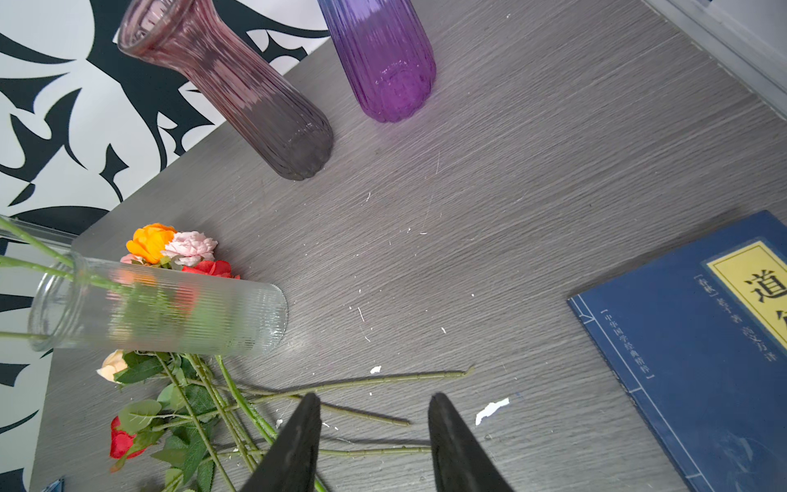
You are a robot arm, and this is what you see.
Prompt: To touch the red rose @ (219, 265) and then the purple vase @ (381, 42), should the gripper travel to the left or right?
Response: Right.

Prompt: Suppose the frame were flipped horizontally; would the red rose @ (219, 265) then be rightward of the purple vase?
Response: Yes.

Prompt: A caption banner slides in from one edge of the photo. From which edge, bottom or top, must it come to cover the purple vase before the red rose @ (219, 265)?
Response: Top.

